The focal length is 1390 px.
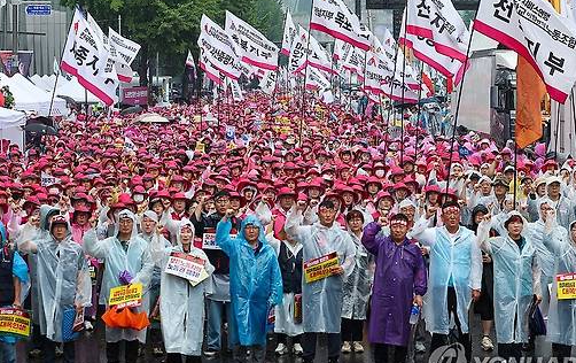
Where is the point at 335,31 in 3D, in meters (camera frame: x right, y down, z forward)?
(0.89, -2.78, 25.74)

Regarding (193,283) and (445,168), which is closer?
(193,283)

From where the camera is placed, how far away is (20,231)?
11.7 metres

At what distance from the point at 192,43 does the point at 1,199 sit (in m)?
53.1

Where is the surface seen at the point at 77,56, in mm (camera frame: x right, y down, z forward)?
(-3914, -2314, 25734)

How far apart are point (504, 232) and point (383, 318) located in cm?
139

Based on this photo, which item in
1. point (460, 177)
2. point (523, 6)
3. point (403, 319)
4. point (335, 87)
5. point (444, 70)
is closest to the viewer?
point (403, 319)

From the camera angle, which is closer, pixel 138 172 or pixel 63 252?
pixel 63 252

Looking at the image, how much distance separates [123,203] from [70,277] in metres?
1.15

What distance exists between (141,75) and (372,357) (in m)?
53.8

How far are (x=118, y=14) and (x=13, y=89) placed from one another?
1176 inches

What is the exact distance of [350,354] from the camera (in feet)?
41.4

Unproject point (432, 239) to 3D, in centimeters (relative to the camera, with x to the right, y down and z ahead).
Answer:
(118, 47, 1133)

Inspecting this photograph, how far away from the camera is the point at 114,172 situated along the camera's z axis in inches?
691

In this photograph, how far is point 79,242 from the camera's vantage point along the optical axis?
12.6 meters

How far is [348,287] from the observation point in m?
12.2

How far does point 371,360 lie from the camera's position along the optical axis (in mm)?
12302

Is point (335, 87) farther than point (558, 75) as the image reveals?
Yes

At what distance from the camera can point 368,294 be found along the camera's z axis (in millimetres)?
12389

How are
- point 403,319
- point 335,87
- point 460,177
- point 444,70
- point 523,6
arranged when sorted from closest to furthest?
point 403,319 < point 523,6 < point 460,177 < point 444,70 < point 335,87

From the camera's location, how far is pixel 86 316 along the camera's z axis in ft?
45.8

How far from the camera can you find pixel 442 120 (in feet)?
140

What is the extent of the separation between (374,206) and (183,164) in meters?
7.83
